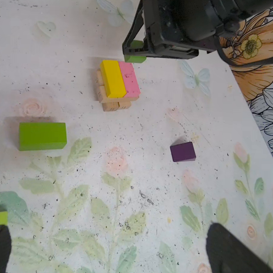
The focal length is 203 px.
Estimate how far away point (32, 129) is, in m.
0.268
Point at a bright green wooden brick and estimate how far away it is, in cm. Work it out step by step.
Location: (42, 136)
Endpoints: (19, 136), (66, 136)
Apparent span = 66 - 19 = 47 px
True span ≈ 6.0 cm
Distance = focal length · true span / apparent span = 203 · 6.0 / 47 = 25.9 cm
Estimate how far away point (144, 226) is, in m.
0.317
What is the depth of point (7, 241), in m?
0.092
